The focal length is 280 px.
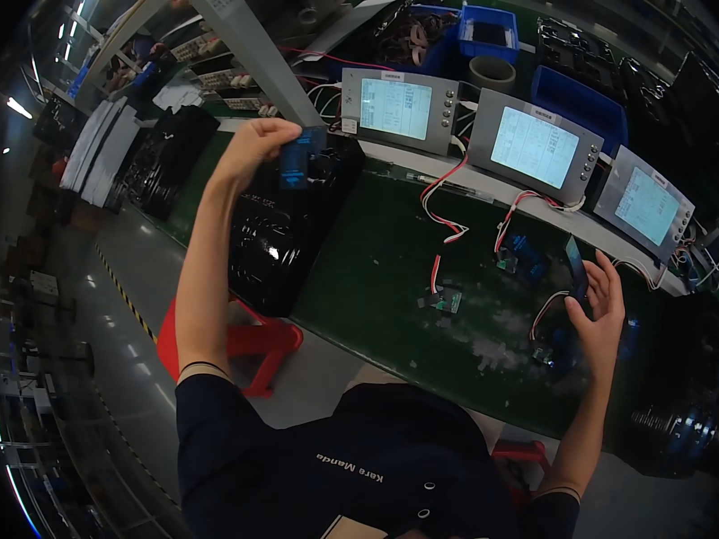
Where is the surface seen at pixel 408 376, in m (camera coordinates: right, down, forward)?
(0.067, 0.149, 0.360)

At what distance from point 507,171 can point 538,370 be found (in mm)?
295

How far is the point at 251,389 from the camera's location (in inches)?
40.17

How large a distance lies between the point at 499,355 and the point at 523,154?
0.288 metres

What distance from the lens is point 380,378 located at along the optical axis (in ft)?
1.812

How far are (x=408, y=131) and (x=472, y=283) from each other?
0.822ft

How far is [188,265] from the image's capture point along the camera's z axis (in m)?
0.288

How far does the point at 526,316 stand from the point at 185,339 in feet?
1.482

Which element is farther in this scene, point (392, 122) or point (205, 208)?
point (392, 122)

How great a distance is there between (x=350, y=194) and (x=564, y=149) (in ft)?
1.123

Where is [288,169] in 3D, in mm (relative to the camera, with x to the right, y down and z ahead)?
(-88, -122, 314)

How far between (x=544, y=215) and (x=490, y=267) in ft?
0.423

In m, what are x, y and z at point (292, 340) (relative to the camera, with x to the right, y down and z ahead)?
(-0.303, 0.317, 1.190)

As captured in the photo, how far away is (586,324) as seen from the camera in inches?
8.76

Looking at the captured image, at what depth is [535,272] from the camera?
335 mm

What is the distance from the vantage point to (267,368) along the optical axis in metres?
1.057

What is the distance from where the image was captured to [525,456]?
66.0 centimetres

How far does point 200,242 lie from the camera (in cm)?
29.1

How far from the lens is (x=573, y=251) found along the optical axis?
251 millimetres
